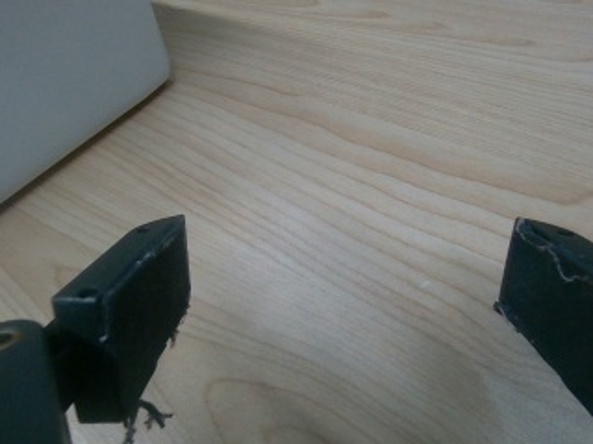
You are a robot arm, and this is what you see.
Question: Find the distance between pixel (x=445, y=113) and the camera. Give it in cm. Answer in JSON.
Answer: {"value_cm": 18.0}

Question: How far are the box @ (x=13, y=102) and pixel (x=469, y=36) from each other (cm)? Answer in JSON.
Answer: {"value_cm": 22.1}

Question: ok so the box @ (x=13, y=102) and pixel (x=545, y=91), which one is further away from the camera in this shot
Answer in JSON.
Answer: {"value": "pixel (x=545, y=91)"}

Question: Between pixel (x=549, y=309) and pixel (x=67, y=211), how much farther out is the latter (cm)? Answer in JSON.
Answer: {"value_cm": 8.9}

